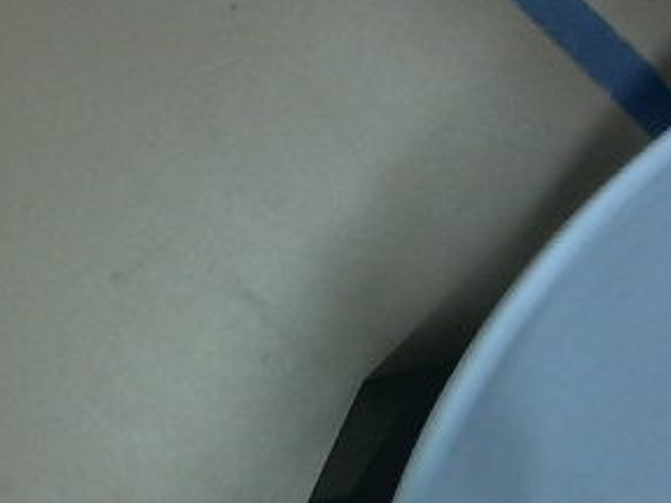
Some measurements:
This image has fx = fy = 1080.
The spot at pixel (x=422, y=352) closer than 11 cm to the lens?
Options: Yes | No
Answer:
No
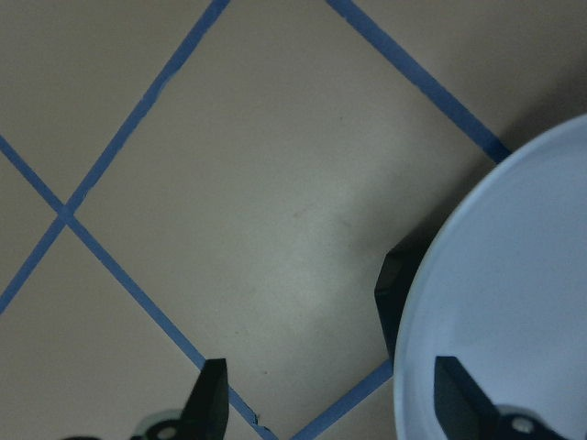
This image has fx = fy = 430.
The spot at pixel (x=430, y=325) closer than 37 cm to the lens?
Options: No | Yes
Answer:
Yes
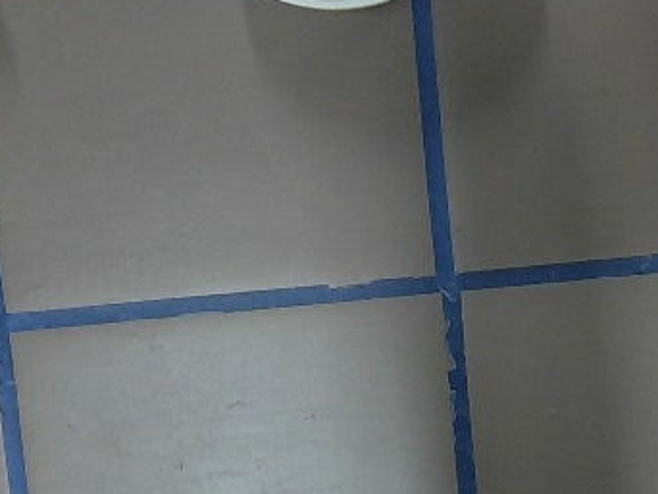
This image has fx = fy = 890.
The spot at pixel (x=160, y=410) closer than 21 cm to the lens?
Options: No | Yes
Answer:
No
